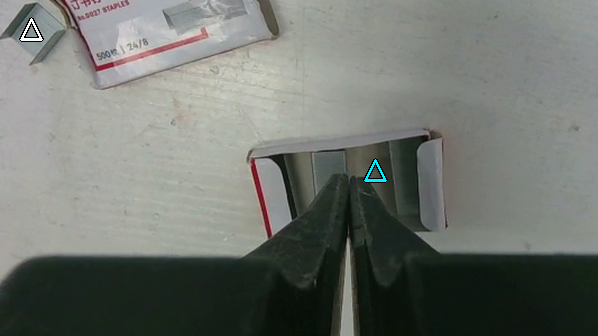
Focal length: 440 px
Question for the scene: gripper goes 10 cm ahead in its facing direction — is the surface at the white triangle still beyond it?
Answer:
No
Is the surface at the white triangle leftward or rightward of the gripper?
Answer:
Left
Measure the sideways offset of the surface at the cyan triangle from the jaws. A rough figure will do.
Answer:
1 cm right
